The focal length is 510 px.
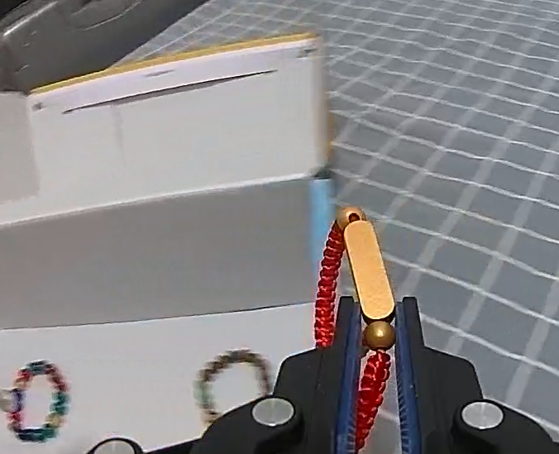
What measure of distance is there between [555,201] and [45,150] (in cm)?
53.0

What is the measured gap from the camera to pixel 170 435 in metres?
0.319

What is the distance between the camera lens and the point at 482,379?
293mm

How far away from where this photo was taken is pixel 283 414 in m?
0.076

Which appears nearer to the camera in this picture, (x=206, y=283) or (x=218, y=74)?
(x=206, y=283)

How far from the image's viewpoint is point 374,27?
67.2 cm

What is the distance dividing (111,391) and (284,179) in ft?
0.685

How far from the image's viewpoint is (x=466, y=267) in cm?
35.7

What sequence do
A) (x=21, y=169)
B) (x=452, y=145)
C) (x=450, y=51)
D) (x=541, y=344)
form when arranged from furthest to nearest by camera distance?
(x=450, y=51) → (x=21, y=169) → (x=452, y=145) → (x=541, y=344)

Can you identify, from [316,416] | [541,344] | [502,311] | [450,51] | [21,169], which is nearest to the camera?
[316,416]

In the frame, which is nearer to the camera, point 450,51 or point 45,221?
point 45,221

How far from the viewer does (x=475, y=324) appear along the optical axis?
32.2 cm

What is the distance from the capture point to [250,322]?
0.367 metres

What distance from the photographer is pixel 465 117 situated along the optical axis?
1.611ft

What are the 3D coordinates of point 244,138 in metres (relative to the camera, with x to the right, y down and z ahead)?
(-0.037, -0.088, 0.511)

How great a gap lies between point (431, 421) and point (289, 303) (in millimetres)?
296

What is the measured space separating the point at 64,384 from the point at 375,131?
374 millimetres

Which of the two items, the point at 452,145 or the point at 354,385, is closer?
the point at 354,385

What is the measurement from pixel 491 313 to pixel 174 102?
36.7 centimetres

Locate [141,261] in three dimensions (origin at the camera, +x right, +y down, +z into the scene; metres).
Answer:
(-0.094, 0.024, 0.336)

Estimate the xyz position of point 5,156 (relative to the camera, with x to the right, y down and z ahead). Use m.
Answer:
(-0.298, -0.067, 0.487)

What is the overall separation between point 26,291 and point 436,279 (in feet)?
1.034

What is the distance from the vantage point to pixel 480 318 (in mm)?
324
